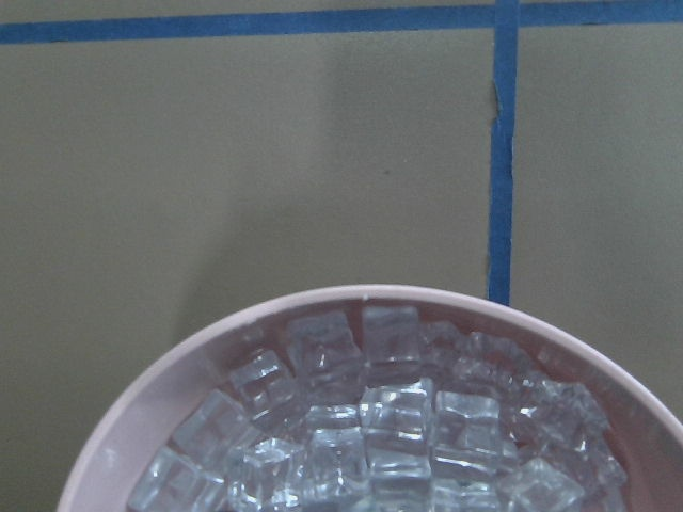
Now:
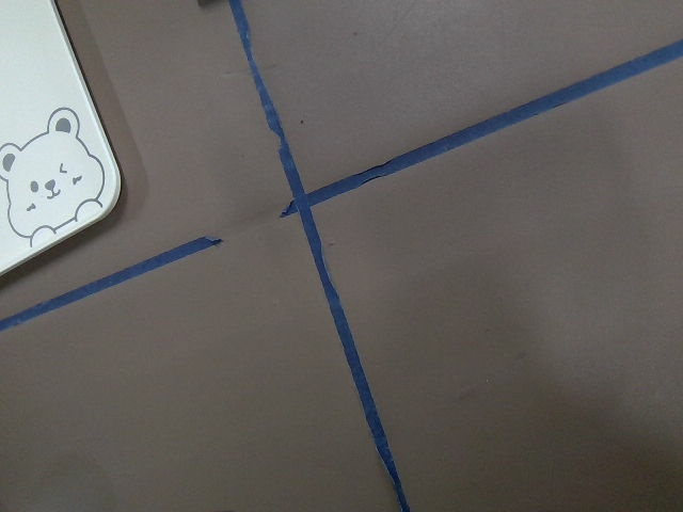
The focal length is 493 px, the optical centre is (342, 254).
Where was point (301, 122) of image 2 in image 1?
out of view
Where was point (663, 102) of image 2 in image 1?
[165, 87]
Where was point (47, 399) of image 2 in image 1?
out of view
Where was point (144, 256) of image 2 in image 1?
out of view
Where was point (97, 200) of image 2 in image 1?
out of view
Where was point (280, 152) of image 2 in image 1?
out of view
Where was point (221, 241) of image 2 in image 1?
out of view
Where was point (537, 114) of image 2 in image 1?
[28, 44]
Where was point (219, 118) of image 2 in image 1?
out of view
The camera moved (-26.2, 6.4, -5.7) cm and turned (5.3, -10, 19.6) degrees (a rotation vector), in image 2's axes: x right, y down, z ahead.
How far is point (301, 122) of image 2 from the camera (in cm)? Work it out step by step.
In image 1: out of view, so can't triangulate
Depth ≈ 37.4 cm
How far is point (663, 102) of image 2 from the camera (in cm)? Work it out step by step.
In image 1: (165, 87)
Lens distortion: small
Corrected for the turn = (165, 87) rotated by (-5.3, 10, -19.6) degrees = (224, 192)
Shift in x = 224 - 663 = -439 px
Pixels from centre = 224 - 342 = -118 px
Depth = (focal length * move right - pixels from centre * move ahead) / shift = (493 * (-26.2) - (-118) * (-5.7)) / (-439) = (-12916.6 - 672.6) / (-439) = -13589.2 / (-439) = 31.0 cm
